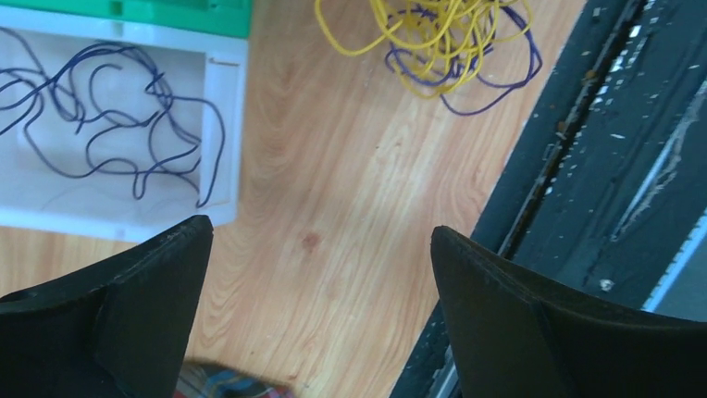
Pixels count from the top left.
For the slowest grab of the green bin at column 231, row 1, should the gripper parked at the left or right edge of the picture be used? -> right
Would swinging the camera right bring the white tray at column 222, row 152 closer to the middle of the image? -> no
